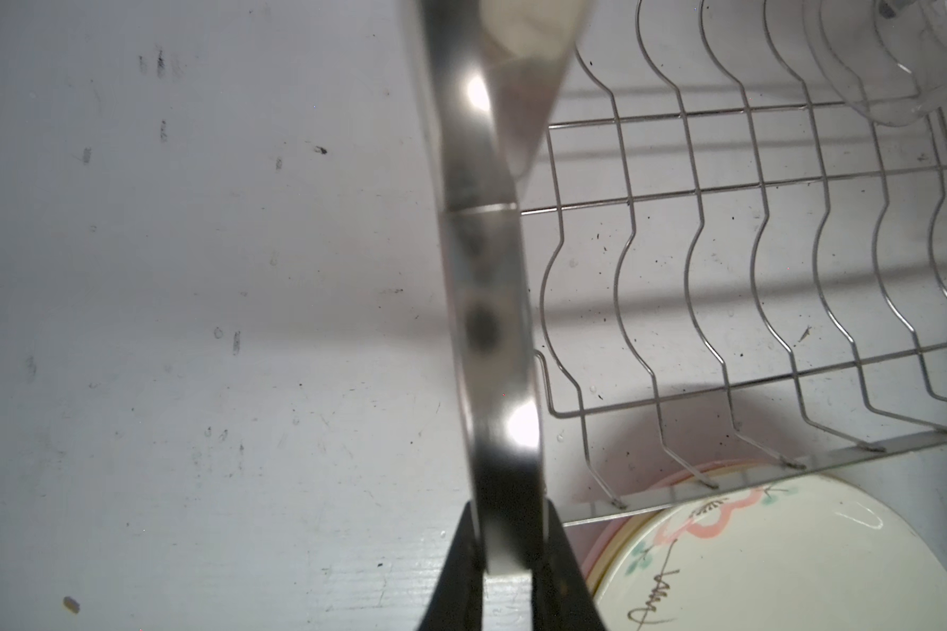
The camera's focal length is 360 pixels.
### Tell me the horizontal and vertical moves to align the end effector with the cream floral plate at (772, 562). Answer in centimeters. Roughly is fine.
right by 13 cm / down by 10 cm

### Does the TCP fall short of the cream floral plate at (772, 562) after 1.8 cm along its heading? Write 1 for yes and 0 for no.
1

